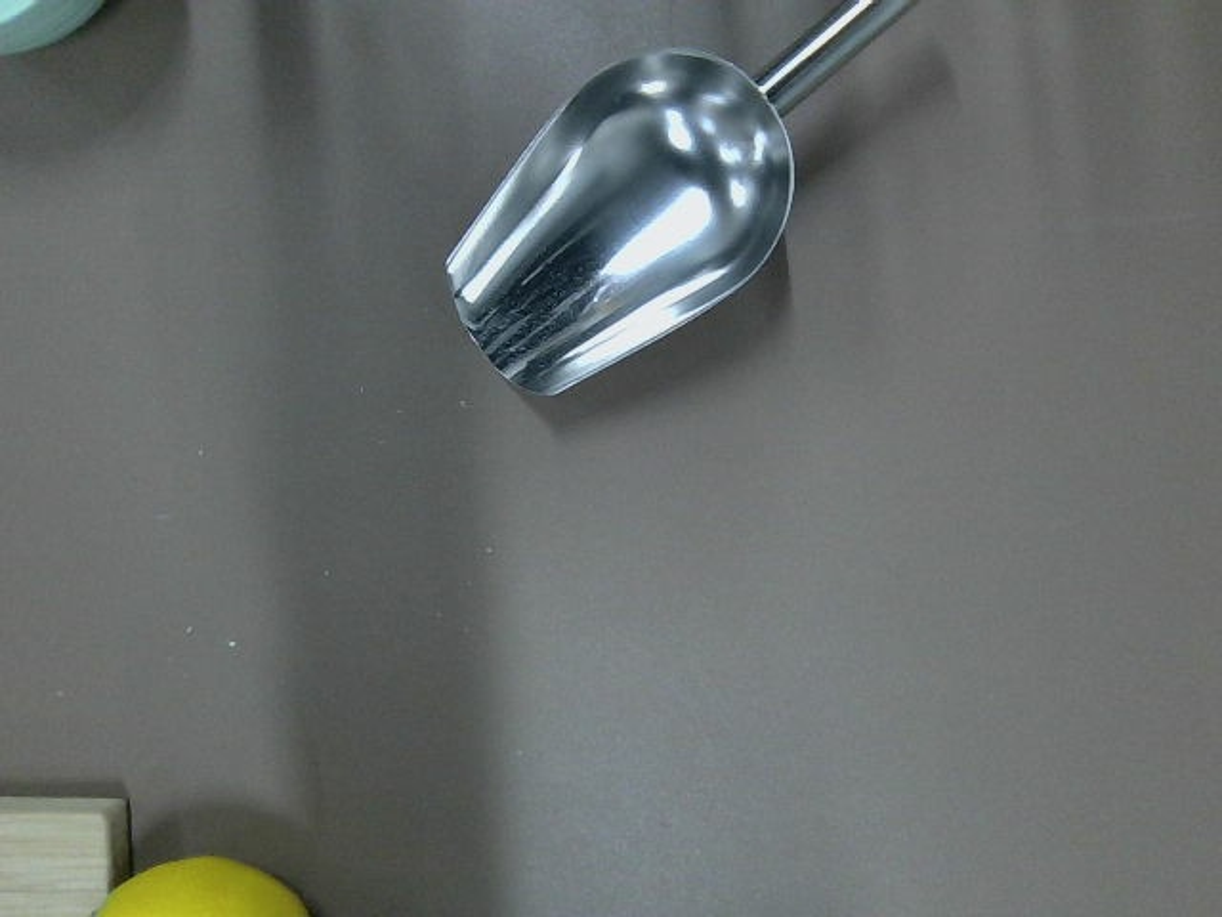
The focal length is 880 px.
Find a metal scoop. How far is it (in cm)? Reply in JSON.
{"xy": [629, 211], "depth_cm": 33.8}
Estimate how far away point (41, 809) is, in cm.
37.0
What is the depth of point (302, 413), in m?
0.38
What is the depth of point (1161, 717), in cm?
36.4
